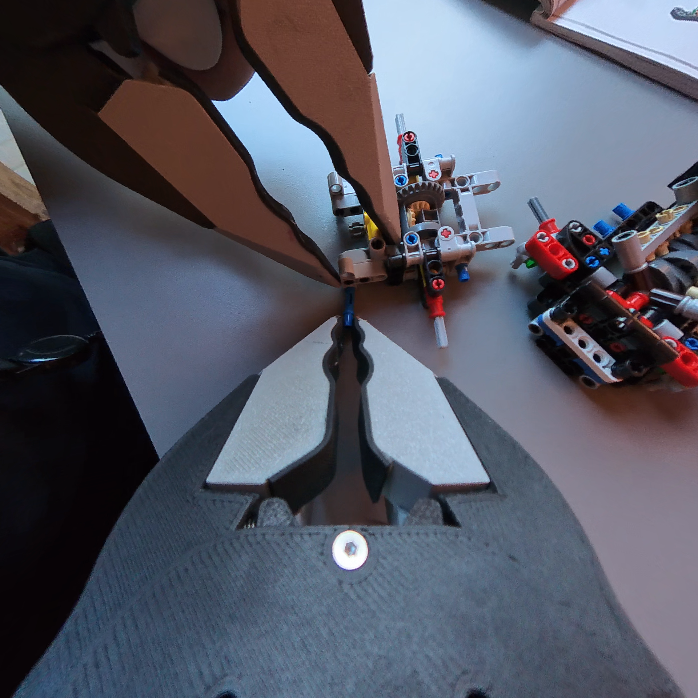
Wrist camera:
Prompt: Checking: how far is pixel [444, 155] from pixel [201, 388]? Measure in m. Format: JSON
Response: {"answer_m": 0.193}

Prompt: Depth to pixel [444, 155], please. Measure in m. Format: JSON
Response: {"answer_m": 0.177}

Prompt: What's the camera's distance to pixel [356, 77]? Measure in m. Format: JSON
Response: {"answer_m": 0.092}

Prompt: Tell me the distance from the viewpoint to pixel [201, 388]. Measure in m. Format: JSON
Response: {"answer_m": 0.153}

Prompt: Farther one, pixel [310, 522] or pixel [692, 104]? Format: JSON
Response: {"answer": "pixel [692, 104]"}

